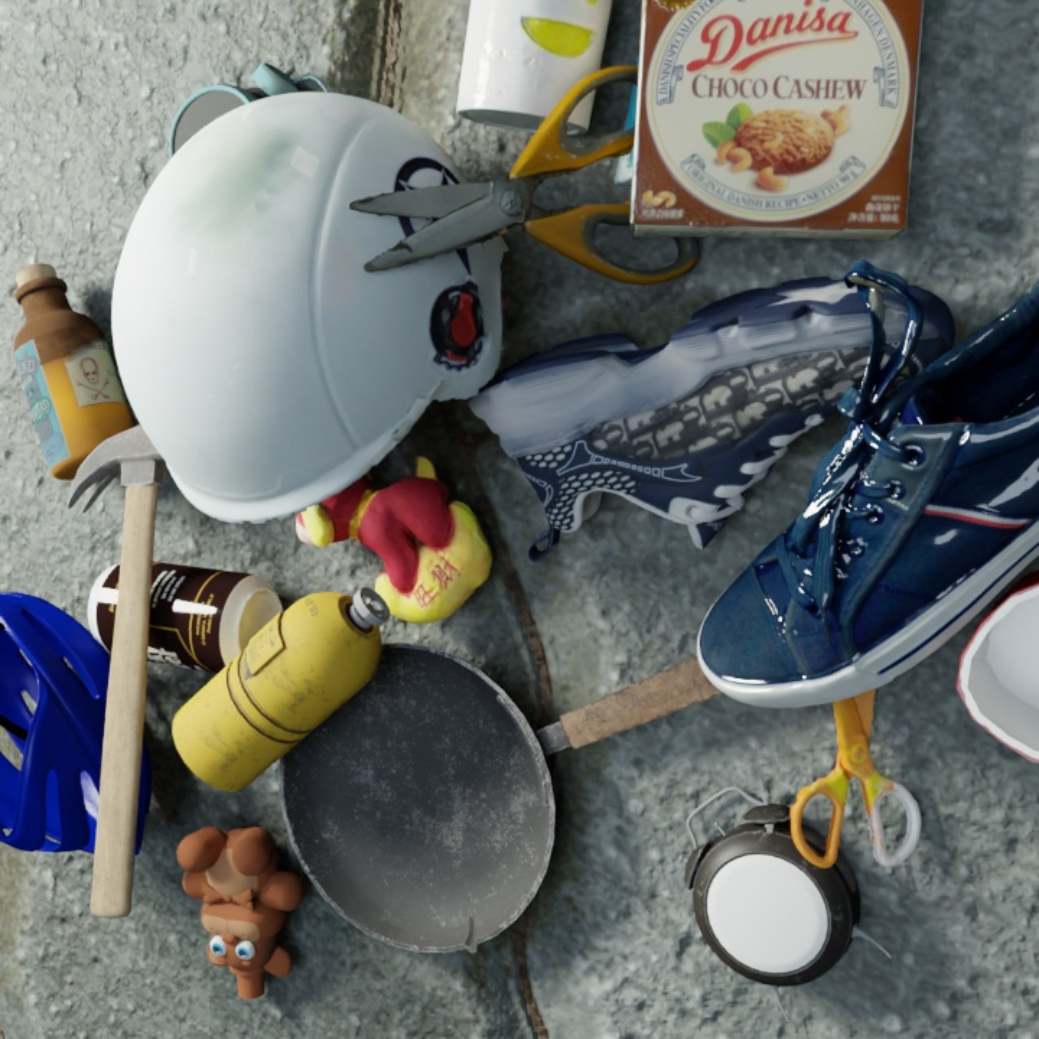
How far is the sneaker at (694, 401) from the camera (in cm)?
74.5
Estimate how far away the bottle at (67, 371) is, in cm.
97.8
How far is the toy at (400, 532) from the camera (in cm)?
85.6
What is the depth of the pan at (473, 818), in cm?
83.6
